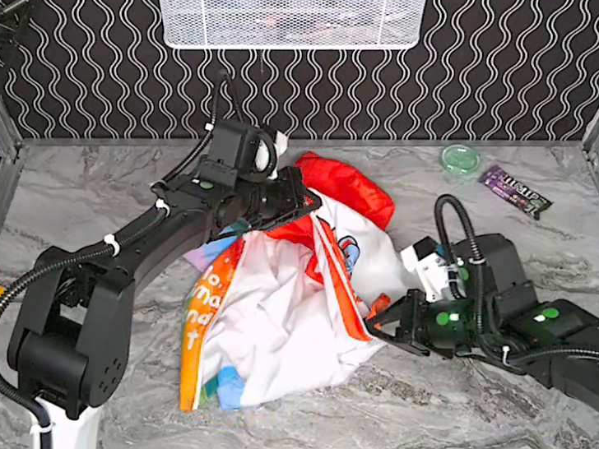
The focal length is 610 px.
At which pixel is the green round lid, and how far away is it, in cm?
(463, 164), 117.8 cm
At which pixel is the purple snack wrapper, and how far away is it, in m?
(494, 177), 1.150 m
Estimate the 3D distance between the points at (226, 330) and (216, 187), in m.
0.290
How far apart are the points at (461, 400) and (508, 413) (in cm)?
6.8
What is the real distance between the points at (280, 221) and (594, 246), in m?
0.588
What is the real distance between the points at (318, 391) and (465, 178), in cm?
51.3
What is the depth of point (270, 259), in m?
1.018
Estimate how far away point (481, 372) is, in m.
0.927
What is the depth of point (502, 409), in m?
0.889
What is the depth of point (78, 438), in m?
0.572
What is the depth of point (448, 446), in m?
0.860
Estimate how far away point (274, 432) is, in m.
0.870
